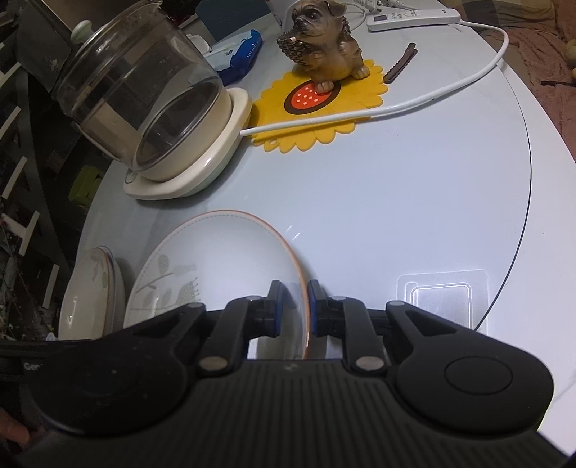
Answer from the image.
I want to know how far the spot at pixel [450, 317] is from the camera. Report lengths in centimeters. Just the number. 13.3
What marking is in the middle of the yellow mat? a red circle with a black design
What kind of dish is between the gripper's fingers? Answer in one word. plate
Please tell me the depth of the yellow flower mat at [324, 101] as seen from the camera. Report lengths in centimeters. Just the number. 27.2
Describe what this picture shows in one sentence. A black gripper is at a round white dish standing on edge on a white table, with a clear container, an animal figurine on a yellow flower-shaped mat and a white cable behind it.
